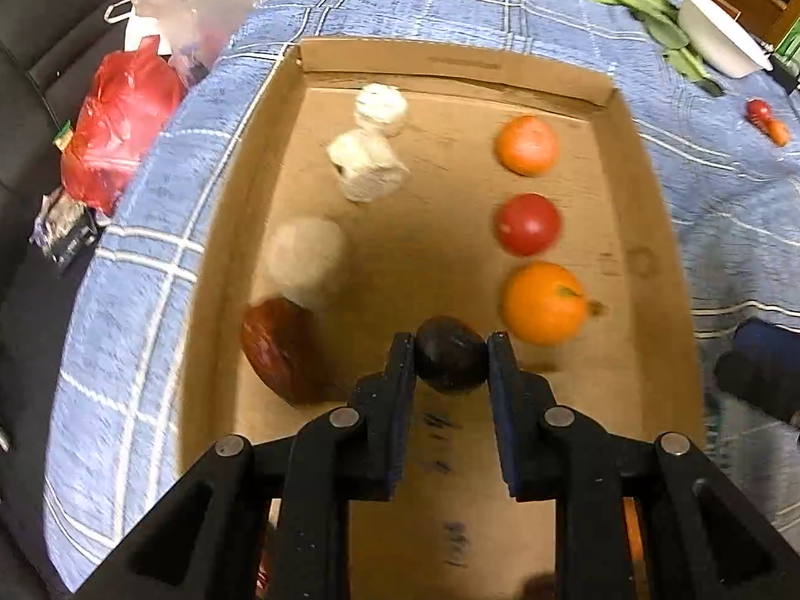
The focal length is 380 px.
If you slide a sheet of paper down over the printed photo from its top edge, which of the dark round fruit at [451, 361] or the orange tomato at [526, 145] gets hidden first? the orange tomato
If this photo were rotated 180 degrees, which side of the dark red fruit at [276, 347] would the dark round fruit at [451, 361] be on: right or left? left
If the image were flipped only top to bottom, which side of the dark red fruit at [276, 347] would the orange tomato at [526, 145] be on, right or left? right
First claim: the dark red fruit at [276, 347] is nearer the camera than the orange tomato at [526, 145]. Second claim: the orange tomato at [526, 145] is nearer the camera than the dark red fruit at [276, 347]. Which is true, the first claim or the second claim? the first claim
Moving sideways, through which edge could the orange tomato at [526, 145] leave the frame after the shorter trip: right or left? right
